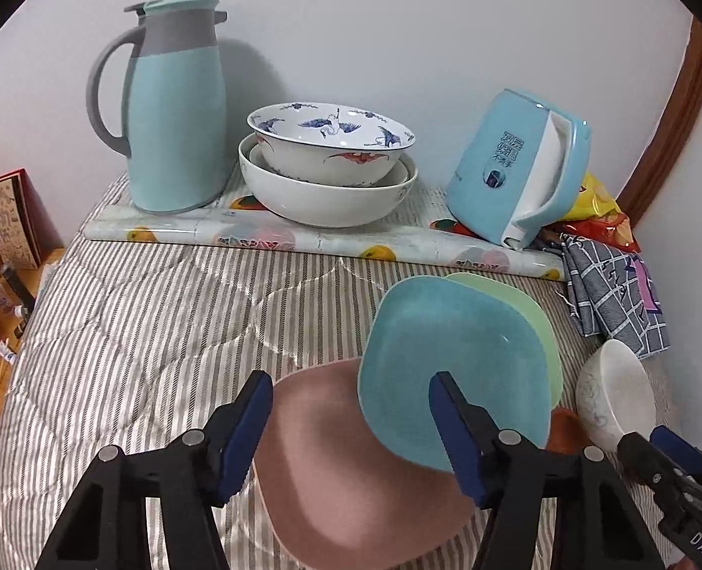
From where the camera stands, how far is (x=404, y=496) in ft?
0.560

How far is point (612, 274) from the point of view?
0.329 metres

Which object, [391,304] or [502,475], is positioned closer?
[502,475]

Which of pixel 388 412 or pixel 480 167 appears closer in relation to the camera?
pixel 388 412

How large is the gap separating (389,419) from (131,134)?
1.123ft

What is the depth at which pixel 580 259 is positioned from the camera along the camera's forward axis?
0.317 metres

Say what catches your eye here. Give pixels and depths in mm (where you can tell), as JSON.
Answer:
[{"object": "green plate", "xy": [532, 311], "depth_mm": 284}, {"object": "blue thermos jug", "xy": [170, 115], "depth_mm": 227}, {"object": "rolled mat", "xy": [326, 243], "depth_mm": 295}, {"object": "blue plate", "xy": [446, 366]}, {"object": "pink plate", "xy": [356, 481], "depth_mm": 175}, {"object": "white bowl", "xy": [612, 401]}]

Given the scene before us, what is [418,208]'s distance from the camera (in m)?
0.402

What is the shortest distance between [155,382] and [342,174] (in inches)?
9.18

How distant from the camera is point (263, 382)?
99 mm

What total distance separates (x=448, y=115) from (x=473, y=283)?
0.872ft

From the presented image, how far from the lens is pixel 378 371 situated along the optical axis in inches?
7.43

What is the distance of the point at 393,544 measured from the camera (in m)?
0.142

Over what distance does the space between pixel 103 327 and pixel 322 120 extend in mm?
344

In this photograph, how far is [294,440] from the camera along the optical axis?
0.608 ft

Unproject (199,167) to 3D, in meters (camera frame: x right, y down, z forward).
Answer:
(-0.162, -0.128, 0.288)

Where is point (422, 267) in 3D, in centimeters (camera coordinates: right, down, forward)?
(7.6, -1.9, 32.4)

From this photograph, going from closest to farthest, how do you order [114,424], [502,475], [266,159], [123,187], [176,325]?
[502,475], [114,424], [176,325], [266,159], [123,187]
